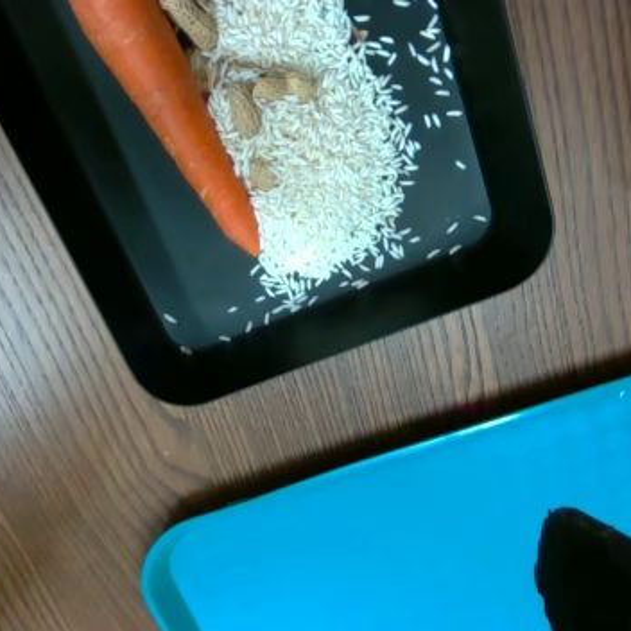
Query: Determine if the end effector, advanced 10 cm along its pointing direction, would still be short of the carrot.
Result: yes
Query: depth from camera for the black tray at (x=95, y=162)
Result: 26.0 cm
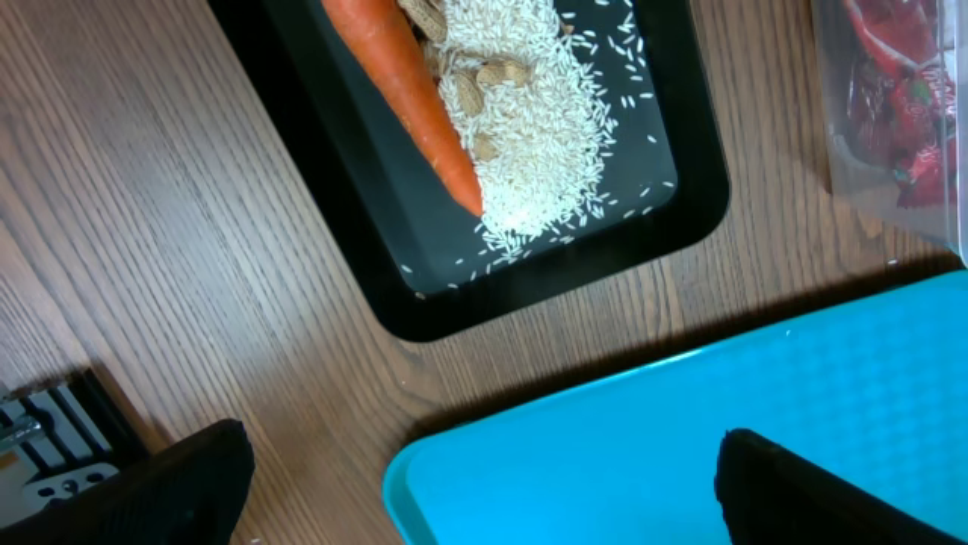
Query: Determine if the end effector, advanced 10 cm along its pointing direction, would still be short of the black tray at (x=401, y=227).
Result: yes
Query: depth from camera for the carrot
Result: 21.5 cm
